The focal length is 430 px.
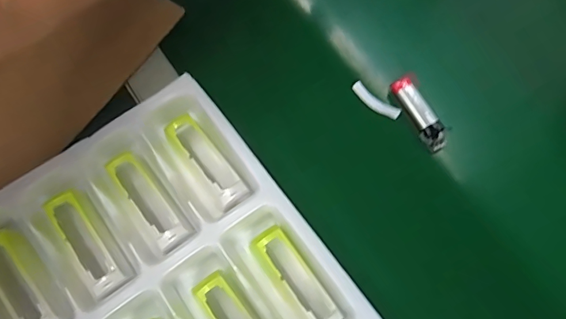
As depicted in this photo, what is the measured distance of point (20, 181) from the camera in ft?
1.059

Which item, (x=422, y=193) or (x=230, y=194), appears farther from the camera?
(x=422, y=193)

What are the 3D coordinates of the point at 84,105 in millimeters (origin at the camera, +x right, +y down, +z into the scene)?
(-168, -46, 366)

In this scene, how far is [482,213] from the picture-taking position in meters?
0.517

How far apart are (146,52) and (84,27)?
5.1 cm

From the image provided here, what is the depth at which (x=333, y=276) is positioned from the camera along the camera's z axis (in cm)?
31.0

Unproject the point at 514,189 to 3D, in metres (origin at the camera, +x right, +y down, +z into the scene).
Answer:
(0.276, 0.036, 0.512)

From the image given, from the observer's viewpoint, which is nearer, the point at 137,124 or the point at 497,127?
the point at 137,124

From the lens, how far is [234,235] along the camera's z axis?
0.327m

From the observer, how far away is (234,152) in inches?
13.17

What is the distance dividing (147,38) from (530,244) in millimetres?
452

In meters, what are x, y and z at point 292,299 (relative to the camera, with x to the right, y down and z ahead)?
(0.006, 0.095, 0.295)

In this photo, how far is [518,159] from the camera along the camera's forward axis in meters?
0.520

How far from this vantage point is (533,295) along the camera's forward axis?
44.4 cm

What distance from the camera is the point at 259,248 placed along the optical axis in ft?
0.994

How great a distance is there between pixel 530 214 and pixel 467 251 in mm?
82

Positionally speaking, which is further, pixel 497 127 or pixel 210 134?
pixel 497 127

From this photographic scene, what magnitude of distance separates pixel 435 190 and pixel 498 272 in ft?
0.393

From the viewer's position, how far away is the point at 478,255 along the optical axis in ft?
1.625

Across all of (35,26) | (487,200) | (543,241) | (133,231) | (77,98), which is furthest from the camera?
(487,200)

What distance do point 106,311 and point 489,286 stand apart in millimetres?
389

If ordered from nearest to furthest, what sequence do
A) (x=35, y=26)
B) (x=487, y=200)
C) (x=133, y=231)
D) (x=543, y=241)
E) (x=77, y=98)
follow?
(x=35, y=26) < (x=133, y=231) < (x=77, y=98) < (x=543, y=241) < (x=487, y=200)

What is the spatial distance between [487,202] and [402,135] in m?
0.132
